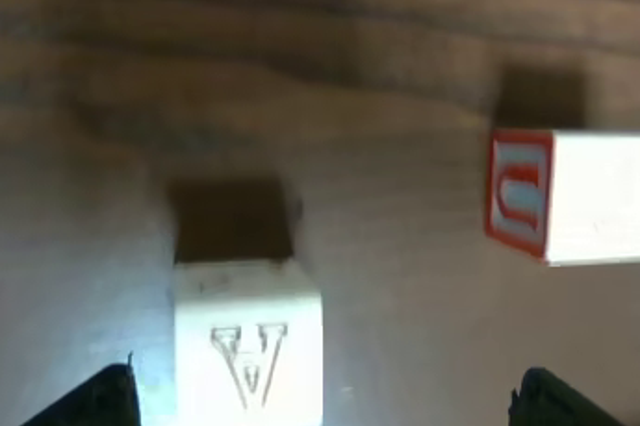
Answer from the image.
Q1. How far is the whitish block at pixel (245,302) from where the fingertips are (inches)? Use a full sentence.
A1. The distance separating the whitish block at pixel (245,302) from the fingertips is 1.2 inches.

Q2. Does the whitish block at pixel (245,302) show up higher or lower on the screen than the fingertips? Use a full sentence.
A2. In the image, the whitish block at pixel (245,302) appears higher than the fingertips.

